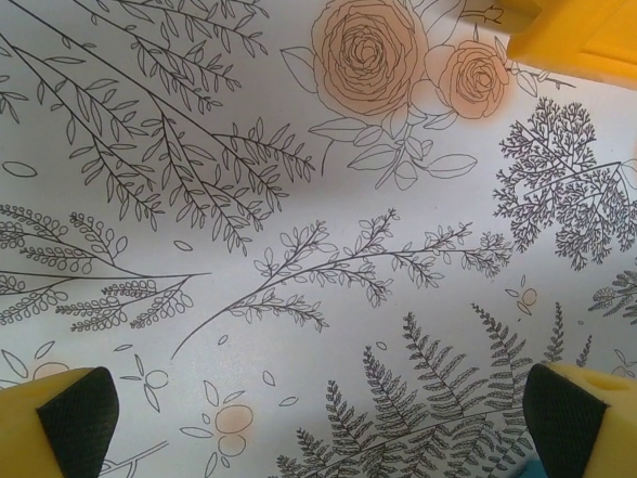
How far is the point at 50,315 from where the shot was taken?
12.0cm

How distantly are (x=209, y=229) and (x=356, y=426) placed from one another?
0.309ft

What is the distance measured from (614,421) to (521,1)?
12.2 centimetres

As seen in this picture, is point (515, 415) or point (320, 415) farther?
point (515, 415)

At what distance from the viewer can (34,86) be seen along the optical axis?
0.354 ft

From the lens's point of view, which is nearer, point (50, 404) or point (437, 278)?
point (50, 404)

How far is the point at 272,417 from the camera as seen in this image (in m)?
0.149

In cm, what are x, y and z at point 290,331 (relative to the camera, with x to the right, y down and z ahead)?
(-0.9, 3.1, 14.5)

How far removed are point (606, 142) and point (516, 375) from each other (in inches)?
4.08

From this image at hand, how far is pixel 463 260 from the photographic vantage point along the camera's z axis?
161 millimetres

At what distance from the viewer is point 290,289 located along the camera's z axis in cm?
14.2

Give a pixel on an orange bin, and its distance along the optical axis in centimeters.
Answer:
(589,14), 11.0 centimeters

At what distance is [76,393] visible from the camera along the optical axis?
80 mm

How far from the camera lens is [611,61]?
0.123 metres

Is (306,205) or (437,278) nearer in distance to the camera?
(306,205)

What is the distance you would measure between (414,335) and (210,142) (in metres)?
0.101

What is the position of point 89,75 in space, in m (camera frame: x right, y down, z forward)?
(-0.062, -0.044, 0.111)

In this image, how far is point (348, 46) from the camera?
0.431 feet
